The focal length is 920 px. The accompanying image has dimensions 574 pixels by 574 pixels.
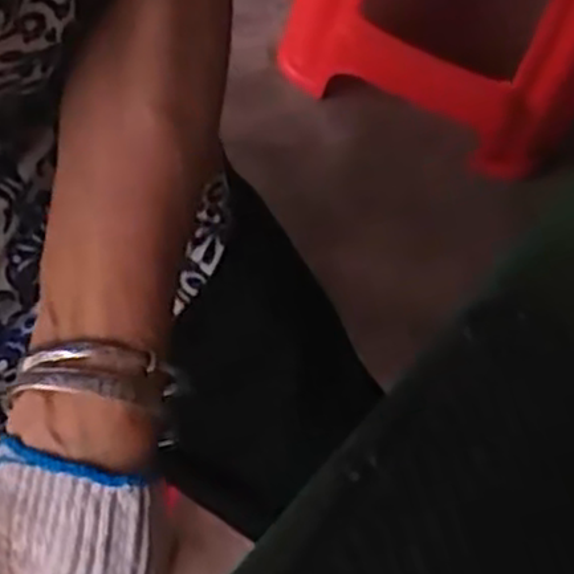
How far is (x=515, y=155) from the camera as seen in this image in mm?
1137

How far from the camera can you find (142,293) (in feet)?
1.073

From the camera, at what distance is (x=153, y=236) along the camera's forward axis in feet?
1.102

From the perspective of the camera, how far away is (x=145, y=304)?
32.6cm

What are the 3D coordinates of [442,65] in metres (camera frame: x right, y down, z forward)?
(0.185, -0.266, 1.096)

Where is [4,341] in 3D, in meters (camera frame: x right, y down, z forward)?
(-0.137, 0.026, 0.444)

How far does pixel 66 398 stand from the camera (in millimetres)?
306

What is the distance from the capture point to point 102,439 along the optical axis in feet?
0.987

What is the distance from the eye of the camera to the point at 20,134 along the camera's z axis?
40.6 cm

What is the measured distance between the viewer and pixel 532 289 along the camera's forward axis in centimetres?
48.4

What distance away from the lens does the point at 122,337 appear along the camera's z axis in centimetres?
31.9

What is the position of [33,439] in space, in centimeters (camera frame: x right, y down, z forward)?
(-8.3, 5.0, 30.4)

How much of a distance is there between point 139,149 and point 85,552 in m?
0.146
